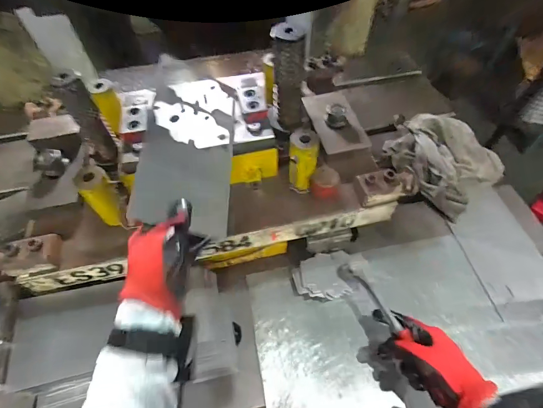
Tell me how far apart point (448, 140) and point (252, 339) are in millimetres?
570

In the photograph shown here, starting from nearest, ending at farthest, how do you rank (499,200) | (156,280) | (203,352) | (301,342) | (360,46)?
(156,280)
(203,352)
(301,342)
(499,200)
(360,46)

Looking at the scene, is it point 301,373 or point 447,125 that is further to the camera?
point 447,125

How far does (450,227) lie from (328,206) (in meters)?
0.270

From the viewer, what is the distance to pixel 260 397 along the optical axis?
0.488 m

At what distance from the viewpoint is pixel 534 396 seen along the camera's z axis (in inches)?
45.55

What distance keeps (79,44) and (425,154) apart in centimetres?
102.6

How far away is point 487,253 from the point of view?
593 mm

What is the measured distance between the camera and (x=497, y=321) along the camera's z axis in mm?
540

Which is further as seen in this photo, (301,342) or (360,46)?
(360,46)

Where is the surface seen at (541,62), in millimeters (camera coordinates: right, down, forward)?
(1593, -833, 1937)

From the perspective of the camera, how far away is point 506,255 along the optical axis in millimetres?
588

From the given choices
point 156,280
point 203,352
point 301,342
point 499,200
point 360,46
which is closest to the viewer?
point 156,280

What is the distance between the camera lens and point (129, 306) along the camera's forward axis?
0.312 m

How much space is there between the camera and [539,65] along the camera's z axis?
76.22 inches

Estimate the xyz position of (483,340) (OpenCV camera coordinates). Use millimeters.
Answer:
(340, 218, 526)

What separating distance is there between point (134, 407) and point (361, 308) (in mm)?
376

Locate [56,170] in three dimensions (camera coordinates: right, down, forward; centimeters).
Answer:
(-35.3, -5.5, 53.9)

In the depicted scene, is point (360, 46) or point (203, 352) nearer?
point (203, 352)

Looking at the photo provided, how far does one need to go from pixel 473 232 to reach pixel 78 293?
2.283 feet

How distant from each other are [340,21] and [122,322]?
36.32 inches

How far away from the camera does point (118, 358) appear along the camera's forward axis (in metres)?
0.291

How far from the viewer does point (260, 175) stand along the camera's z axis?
0.536 meters
